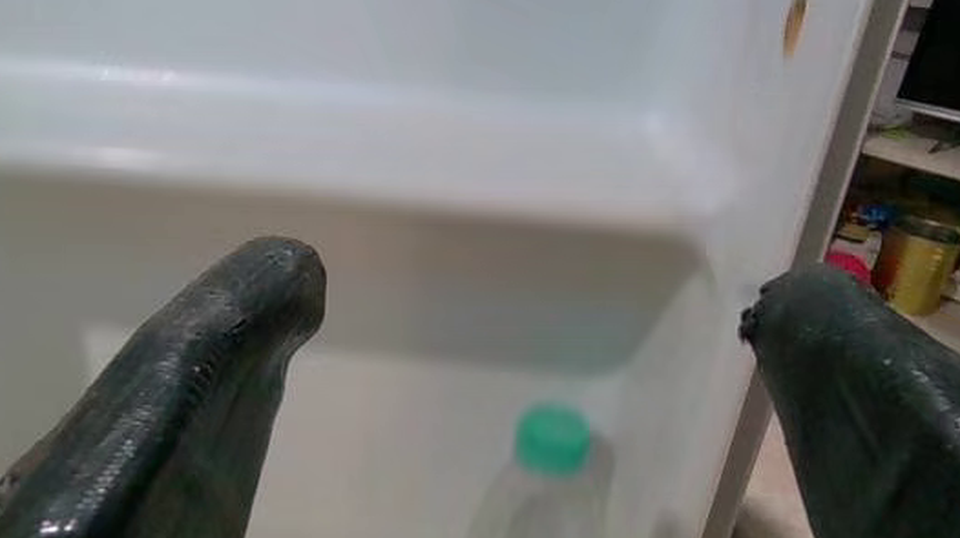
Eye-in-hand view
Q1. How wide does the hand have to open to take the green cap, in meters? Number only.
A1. 0.030

